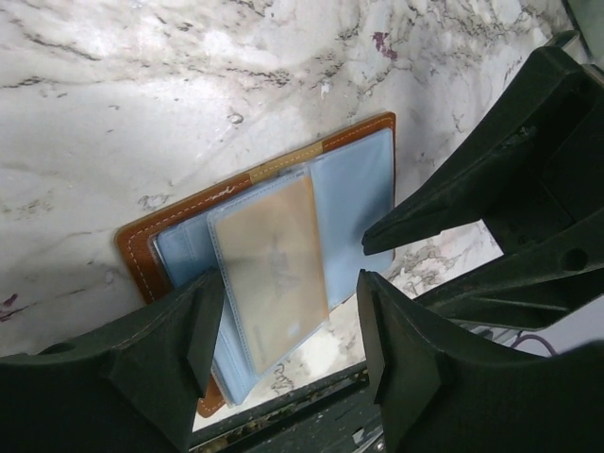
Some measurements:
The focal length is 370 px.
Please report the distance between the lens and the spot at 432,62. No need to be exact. 23cm
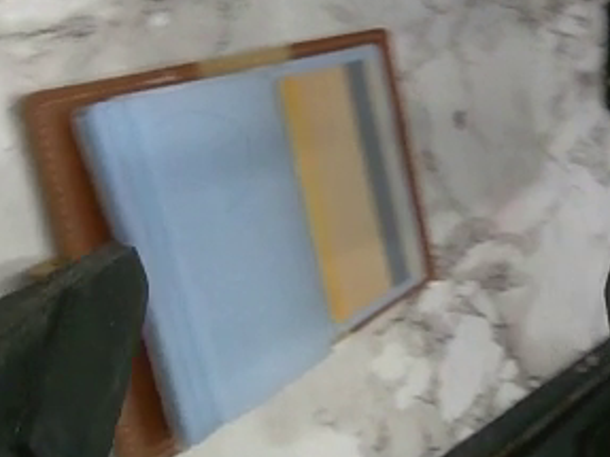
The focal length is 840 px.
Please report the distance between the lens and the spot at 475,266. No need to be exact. 38cm
